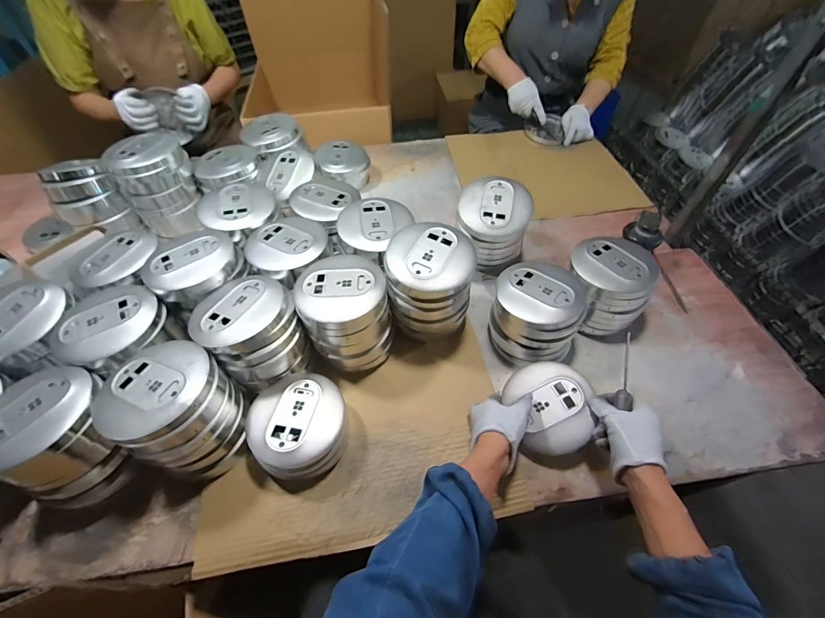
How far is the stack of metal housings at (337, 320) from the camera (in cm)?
59.5
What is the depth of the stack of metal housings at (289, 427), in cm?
53.2
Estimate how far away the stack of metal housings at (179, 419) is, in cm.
49.9
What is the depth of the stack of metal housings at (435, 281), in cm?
60.8
